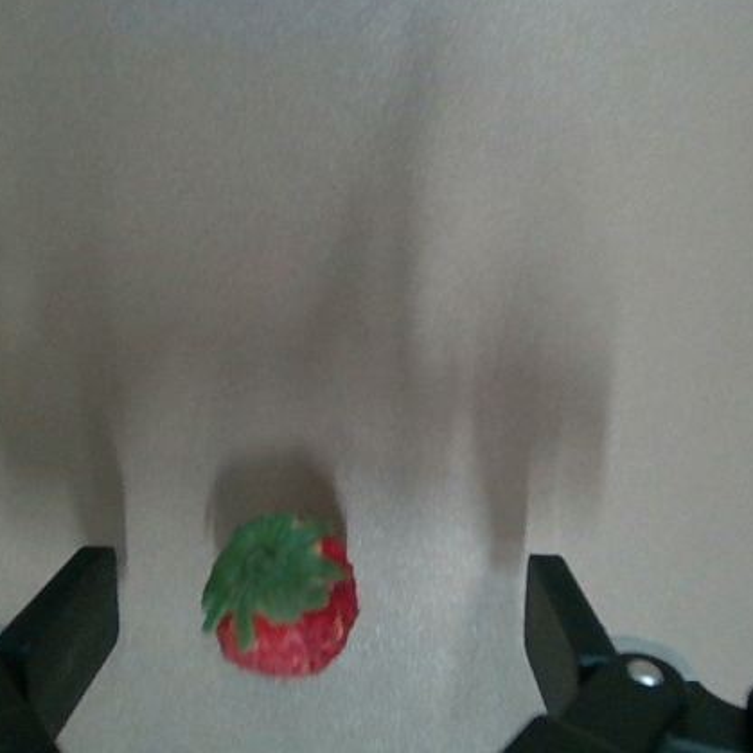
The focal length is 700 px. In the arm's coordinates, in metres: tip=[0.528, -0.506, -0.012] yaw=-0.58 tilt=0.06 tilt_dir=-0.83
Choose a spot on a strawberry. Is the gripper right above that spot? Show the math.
Strawberry: at (279, 599)
Going straight down, the gripper lands at: (323, 592)
Gap right in the picture ~ -0.008 m
Gap up in the picture ~ 0.013 m
Picture right, in the arm's axes = (cos(yaw), sin(yaw)) = (cos(-0.58), sin(-0.58)) = (0.836, -0.548)
Picture up, in the arm's axes = (-sin(yaw), cos(yaw)) = (0.548, 0.836)
Move = gap right * picture right + gap up * picture up = -0.008 * (0.836, -0.548) + 0.013 * (0.548, 0.836) = (0.000, 0.015) m
Goal = tip + move = (0.528, -0.506) + (0.000, 0.015) = (0.528, -0.491) m
Distance to move = sqrt(0.000**2 + 0.015**2) = 0.015 m
Lined up (within 0.02 m)? 0.015 < 0.02, so yes
